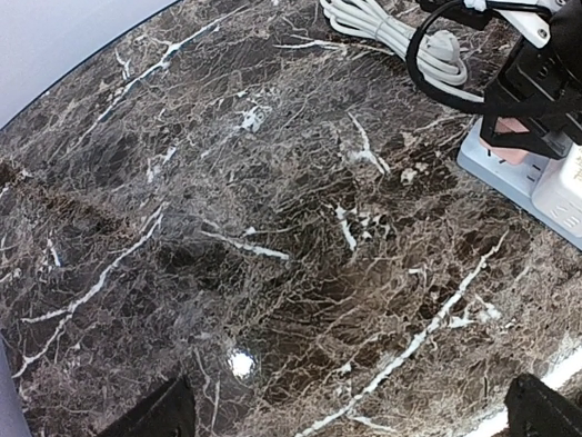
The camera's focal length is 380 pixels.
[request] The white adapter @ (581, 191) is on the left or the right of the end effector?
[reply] Right
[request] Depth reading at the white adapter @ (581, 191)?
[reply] 8.8 inches
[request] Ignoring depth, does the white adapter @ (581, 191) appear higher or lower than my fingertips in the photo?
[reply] Higher
